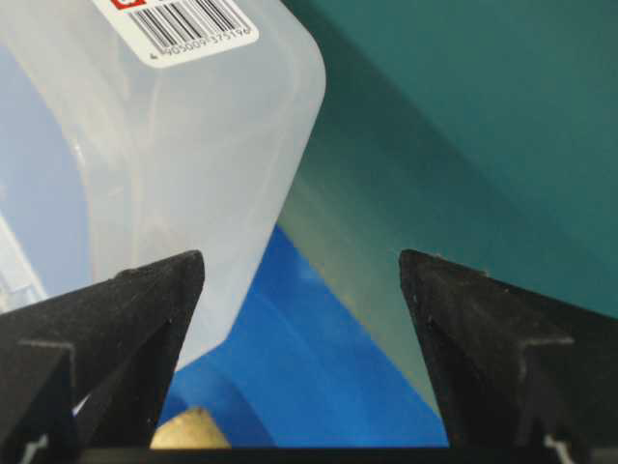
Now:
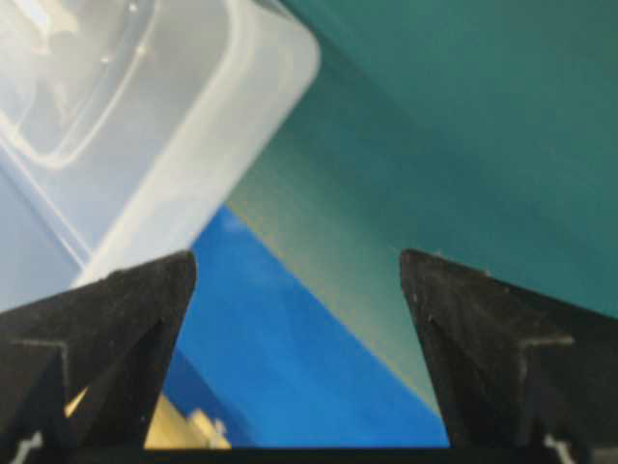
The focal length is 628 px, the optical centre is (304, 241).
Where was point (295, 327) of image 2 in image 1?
[368, 389]
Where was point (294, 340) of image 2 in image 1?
[367, 404]
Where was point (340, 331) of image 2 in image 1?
[413, 398]
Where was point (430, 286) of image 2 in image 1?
on the gripper
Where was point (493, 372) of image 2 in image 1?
on the gripper
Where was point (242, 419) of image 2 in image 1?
out of view
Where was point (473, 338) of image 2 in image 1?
on the gripper
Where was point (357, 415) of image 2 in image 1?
out of view
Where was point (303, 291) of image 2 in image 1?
[378, 352]
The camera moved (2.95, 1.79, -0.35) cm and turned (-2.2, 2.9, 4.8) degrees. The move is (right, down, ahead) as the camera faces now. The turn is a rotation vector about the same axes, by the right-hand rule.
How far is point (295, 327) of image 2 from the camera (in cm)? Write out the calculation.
Same point in image 1: (368, 389)
Lens distortion: small
Corrected for the turn = (368, 389) rotated by (2.2, -2.9, -4.8) degrees = (347, 359)
Parallax in x = 347 - 295 = 52 px
Pixels from centre = 347 - 304 = 43 px
Depth = (focal length * move right - pixels from centre * move ahead) / parallax = (628 * 2.95 - 43 * (-0.35)) / 52 = (1852.6 - (-15.05)) / 52 = 1867.65 / 52 = 35.9 cm
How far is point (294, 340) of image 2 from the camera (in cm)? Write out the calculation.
Same point in image 1: (367, 404)
Lens distortion: small
Corrected for the turn = (367, 404) rotated by (2.2, -2.9, -4.8) degrees = (347, 373)
Parallax in x = 347 - 294 = 53 px
Pixels from centre = 347 - 304 = 43 px
Depth = (focal length * move right - pixels from centre * move ahead) / parallax = (628 * 2.95 - 43 * (-0.35)) / 53 = (1852.6 - (-15.05)) / 53 = 1867.65 / 53 = 35.2 cm
